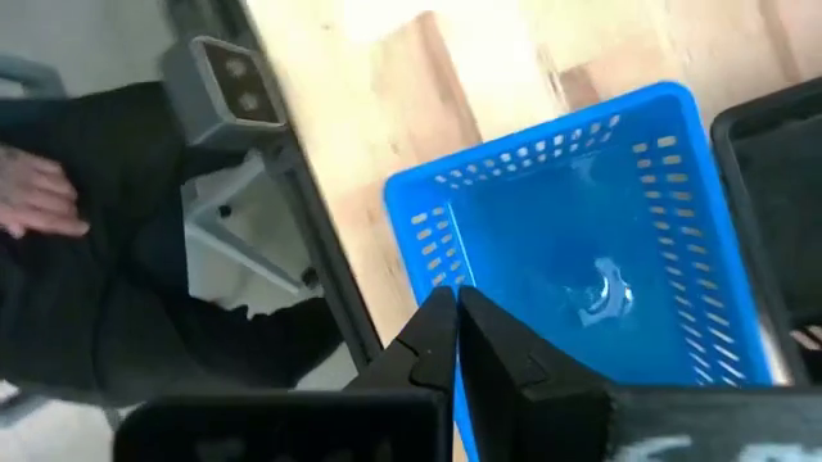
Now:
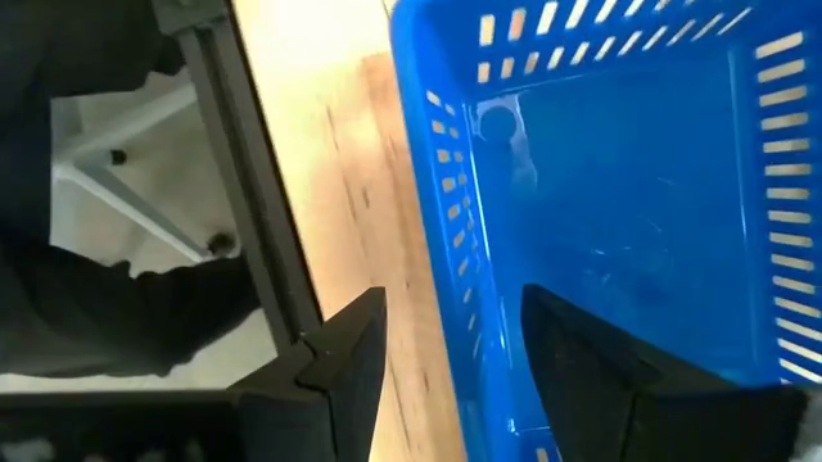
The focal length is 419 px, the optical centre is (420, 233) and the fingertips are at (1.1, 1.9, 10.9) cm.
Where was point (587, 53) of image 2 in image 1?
[515, 168]
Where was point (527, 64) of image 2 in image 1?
[481, 179]
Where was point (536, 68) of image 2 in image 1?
[486, 179]
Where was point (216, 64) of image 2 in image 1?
[300, 190]
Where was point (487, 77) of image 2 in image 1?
[458, 188]
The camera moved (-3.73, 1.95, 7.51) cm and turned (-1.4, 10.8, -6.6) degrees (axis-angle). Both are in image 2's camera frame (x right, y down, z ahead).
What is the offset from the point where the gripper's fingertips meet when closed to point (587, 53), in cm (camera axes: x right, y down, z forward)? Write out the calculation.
Match in image 1: (515, 168)
Lens distortion: small
With the camera's turn undone = (515, 168) rotated by (1.4, -10.8, 6.6) degrees = (442, 166)
Shift in x = 442 − 587 = -145 px
Pixels from centre = 442 − 420 = 22 px
Depth = (focal length × move right − pixels from centre × move ahead) / shift = (419 × (-3.73) − 22 × 7.51) / (-145) = (-1562.87 − 165.22) / (-145) = -1728.09 / (-145) = 11.9 cm
Right of the camera = (x − centre x) × depth / focal length = (587 − 420) × 11.9 / 419 = 4.7 cm
Down from the camera = (y − centre y) × depth / focal length = (53 − 233) × 11.9 / 419 = -5.1 cm
Offset = (right, down, depth) − fingertips = (4.7, -5.1, 11.9) − (1.1, 1.9, 10.9) = (3.6, -7.0, 1.0) cm
Would closing now pinch that exact spot? no
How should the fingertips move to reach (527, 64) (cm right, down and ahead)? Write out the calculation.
Match in image 1: (481, 179)
Lens distortion: small
With the camera's turn undone = (481, 179) rotated by (1.4, -10.8, 6.6) degrees = (408, 172)
Shift in x = 408 − 527 = -119 px
Pixels from centre = 408 − 420 = -12 px
Depth = (focal length × move right − pixels from centre × move ahead) / shift = (419 × (-3.73) − (-12) × 7.51) / (-119) = (-1562.87 − (-90.12)) / (-119) = -1472.75 / (-119) = 12.4 cm
Right of the camera = (x − centre x) × depth / focal length = (527 − 420) × 12.4 / 419 = 3.2 cm
Down from the camera = (y − centre y) × depth / focal length = (64 − 233) × 12.4 / 419 = -5.0 cm
Offset = (right, down, depth) − fingertips = (3.2, -5.0, 12.4) − (1.1, 1.9, 10.9) = (2.1, -6.9, 1.5) cm
Would closing now pinch that exact spot? no
